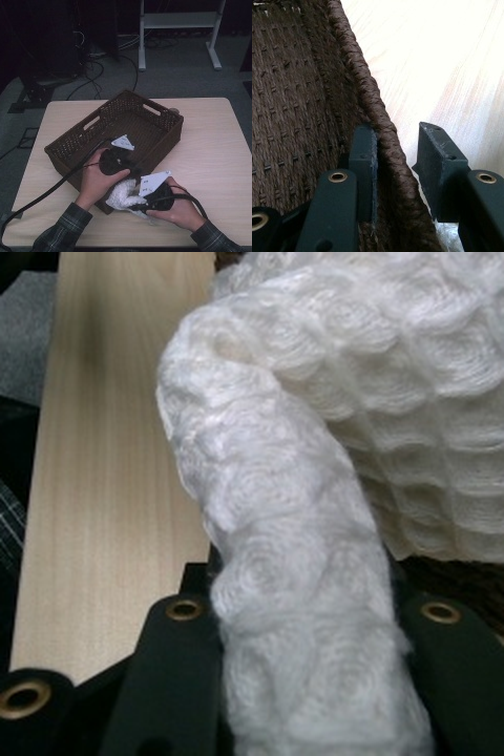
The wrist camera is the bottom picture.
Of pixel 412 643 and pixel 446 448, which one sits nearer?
pixel 412 643

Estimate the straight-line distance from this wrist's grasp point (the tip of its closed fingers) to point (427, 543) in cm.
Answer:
3.7

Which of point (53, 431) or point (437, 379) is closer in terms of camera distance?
point (437, 379)

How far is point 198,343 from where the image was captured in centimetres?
8.7

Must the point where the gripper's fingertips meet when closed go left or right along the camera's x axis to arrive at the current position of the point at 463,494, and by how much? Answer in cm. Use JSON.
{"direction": "right", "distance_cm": 3.8}

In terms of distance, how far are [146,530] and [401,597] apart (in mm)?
127

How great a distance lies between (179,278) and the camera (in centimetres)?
28.2

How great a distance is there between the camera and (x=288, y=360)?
0.273 feet

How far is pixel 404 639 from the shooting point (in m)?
0.067

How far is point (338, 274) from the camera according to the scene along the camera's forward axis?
0.084 metres

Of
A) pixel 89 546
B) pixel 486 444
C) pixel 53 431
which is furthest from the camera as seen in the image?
pixel 53 431

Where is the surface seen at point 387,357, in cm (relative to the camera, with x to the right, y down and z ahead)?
(2.4, -2.6, 8.2)

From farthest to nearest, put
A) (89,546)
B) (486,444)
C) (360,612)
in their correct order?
1. (89,546)
2. (486,444)
3. (360,612)

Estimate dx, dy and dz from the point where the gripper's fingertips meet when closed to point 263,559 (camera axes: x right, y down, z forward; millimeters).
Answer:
(-4, 2, -44)

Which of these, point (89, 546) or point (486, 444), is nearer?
point (486, 444)

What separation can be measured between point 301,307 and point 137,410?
6.05 inches

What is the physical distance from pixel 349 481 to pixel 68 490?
0.153 m

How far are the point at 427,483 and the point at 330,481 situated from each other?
0.034 meters

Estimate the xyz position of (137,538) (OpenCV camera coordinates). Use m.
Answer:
(-0.047, 0.014, 0.185)

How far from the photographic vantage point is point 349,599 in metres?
0.065

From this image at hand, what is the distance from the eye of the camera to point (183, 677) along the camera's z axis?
0.201ft

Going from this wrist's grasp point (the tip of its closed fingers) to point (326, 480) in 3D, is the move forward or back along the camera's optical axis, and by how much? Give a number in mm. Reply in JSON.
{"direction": "back", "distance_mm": 39}

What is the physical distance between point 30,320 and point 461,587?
144.0 cm

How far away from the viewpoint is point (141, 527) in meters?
0.187

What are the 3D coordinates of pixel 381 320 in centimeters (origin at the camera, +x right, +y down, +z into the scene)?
(2.3, -3.2, 8.1)

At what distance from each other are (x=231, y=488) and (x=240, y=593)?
0.018m

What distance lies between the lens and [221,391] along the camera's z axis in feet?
0.275
